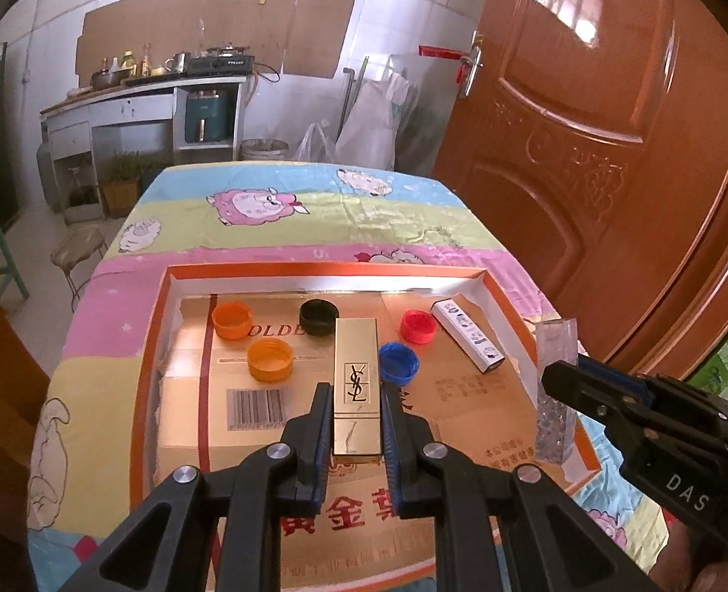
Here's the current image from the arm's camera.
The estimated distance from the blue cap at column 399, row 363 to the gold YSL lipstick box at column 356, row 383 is ten centimetres.
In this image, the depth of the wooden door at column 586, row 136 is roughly forty-six centimetres.
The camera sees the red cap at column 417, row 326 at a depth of twenty-five centimetres.
